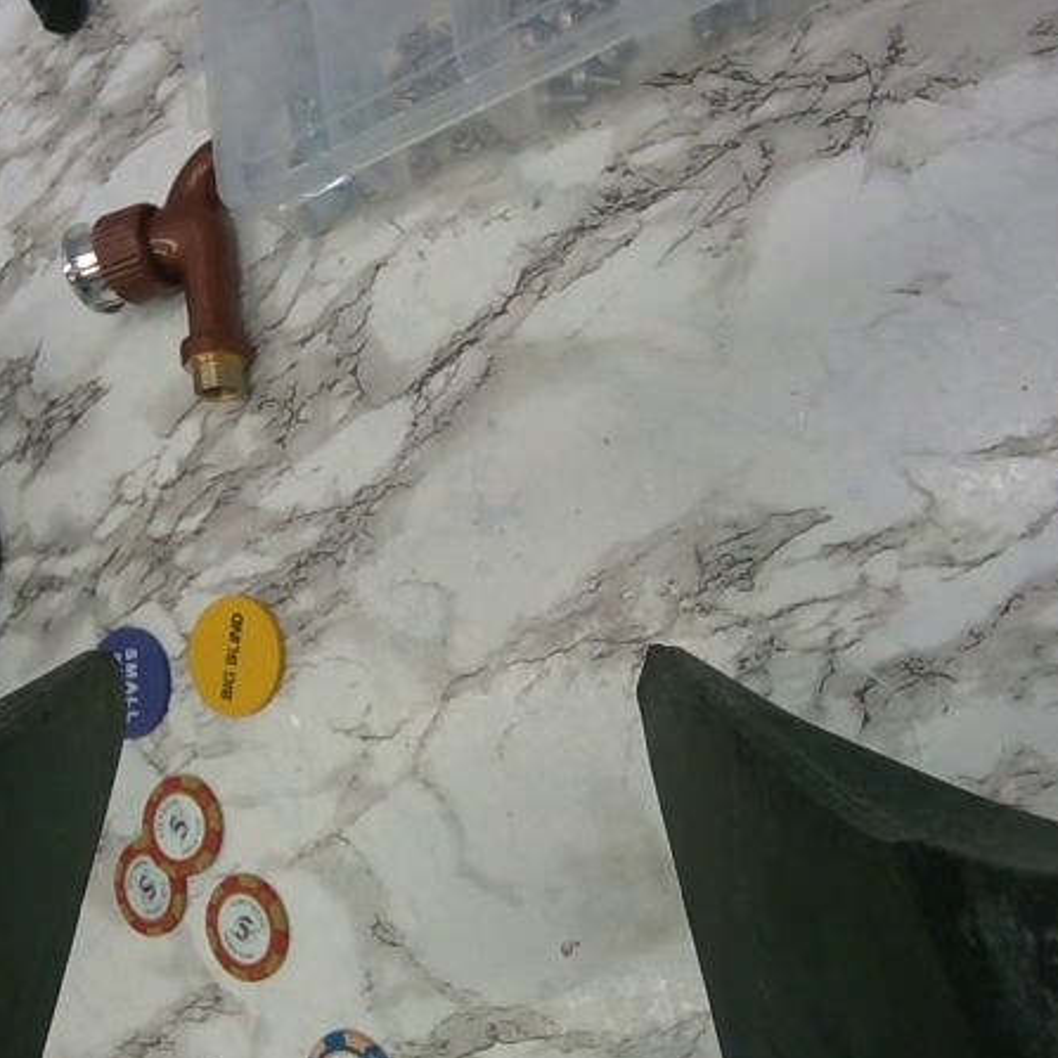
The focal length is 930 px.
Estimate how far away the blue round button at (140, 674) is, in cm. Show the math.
Actual size: about 4.4 cm
Edges: (127, 628), (156, 726)
Size in the image = sqrt((156 - 127)^2 + (726 - 628)^2) = 102 px
Depth = focal length * actual size / size in the image = 930 * 4.4 / 102 = 40.1 cm
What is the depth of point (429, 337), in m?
0.334
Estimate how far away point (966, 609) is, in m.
0.243
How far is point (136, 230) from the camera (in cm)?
36.9
